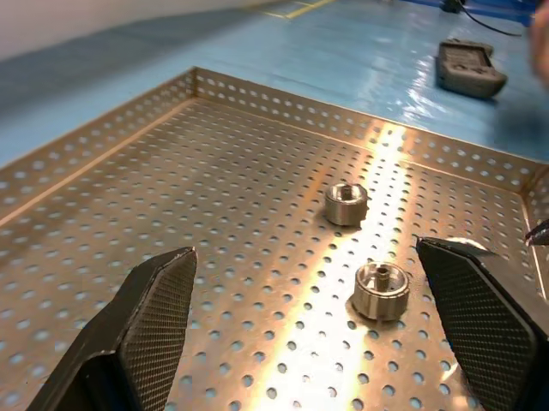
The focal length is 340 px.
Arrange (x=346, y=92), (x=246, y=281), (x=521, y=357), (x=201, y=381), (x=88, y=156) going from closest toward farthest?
(x=521, y=357) < (x=201, y=381) < (x=246, y=281) < (x=88, y=156) < (x=346, y=92)

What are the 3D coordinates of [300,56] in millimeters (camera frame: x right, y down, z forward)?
(44, -268, 592)

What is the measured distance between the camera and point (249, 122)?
0.392m

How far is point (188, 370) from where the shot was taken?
18.9 centimetres

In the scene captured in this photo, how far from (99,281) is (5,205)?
0.348 ft

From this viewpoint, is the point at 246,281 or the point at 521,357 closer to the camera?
the point at 521,357

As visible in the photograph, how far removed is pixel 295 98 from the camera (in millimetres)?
381

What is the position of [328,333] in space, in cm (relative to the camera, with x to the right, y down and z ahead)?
(3.4, 7.9, 21.3)

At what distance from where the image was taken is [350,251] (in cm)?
26.5

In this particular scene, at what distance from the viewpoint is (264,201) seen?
296mm

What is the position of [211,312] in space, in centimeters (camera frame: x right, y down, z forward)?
(-4.1, 6.7, 21.6)

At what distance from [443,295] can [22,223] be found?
0.285m

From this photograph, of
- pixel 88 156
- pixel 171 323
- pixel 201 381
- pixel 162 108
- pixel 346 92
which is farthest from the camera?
pixel 346 92

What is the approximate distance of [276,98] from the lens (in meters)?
0.390

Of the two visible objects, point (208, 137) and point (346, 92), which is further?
point (346, 92)

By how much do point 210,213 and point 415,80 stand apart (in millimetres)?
454

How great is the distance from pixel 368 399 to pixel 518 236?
0.697ft

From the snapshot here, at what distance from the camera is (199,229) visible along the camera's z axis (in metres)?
0.265

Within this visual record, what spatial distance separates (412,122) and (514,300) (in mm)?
417

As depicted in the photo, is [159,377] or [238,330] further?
[238,330]

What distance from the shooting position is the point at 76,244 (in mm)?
243

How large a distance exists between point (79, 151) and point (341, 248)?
0.243m

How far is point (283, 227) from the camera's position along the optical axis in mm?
277
